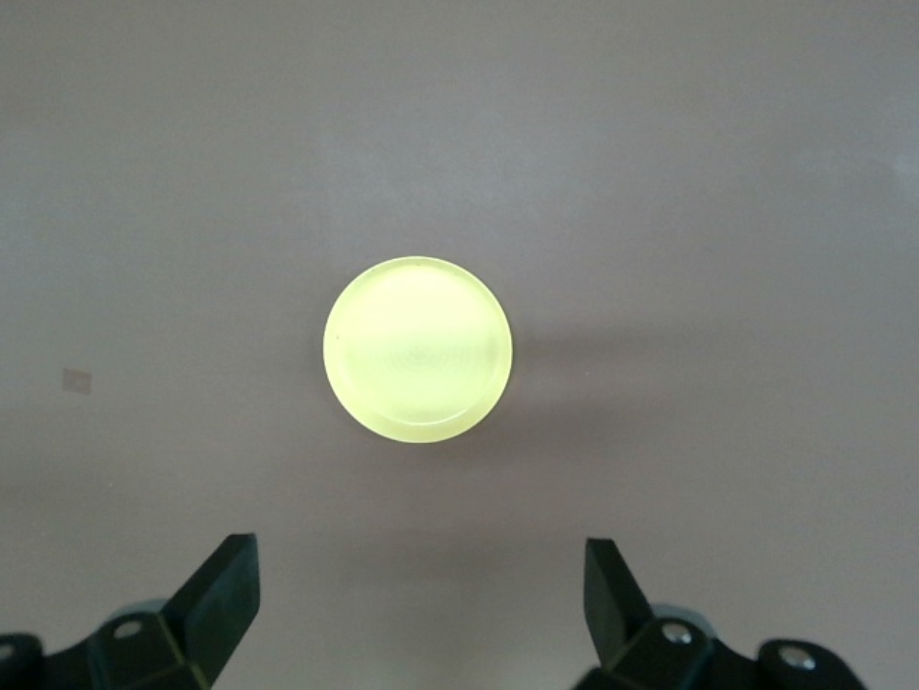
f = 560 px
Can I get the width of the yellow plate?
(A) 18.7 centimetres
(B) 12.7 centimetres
A
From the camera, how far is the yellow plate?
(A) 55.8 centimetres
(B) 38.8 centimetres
A
